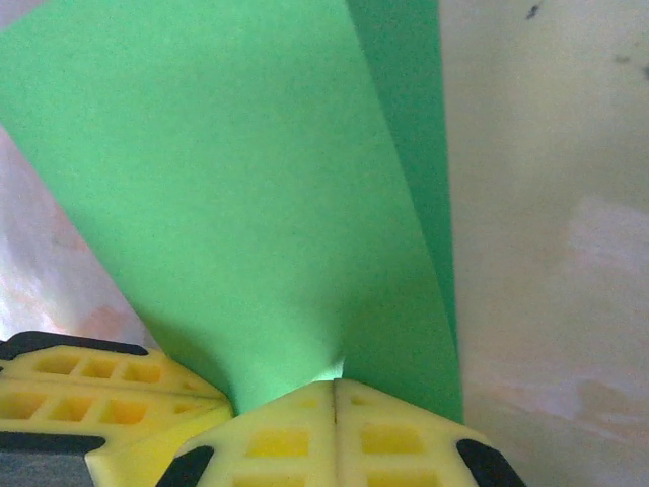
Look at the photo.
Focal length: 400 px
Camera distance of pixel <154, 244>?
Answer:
121 millimetres
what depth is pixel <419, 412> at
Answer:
73 millimetres
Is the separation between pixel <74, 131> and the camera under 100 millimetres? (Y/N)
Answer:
N
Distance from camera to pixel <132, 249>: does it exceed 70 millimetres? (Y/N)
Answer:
Y
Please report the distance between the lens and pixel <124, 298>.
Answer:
144 millimetres
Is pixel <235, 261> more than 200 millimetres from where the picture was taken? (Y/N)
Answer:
N
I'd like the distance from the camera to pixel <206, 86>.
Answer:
88 millimetres
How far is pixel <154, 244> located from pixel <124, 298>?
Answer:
37 millimetres
